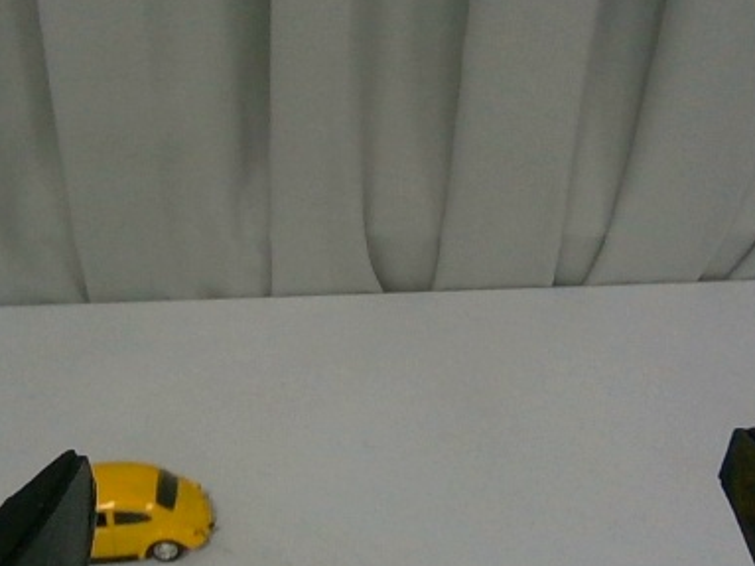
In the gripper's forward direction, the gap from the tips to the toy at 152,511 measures 19.3 centimeters.
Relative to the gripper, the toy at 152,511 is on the left.
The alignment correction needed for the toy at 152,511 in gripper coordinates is 8.5 centimeters to the left and 21.3 centimeters down.
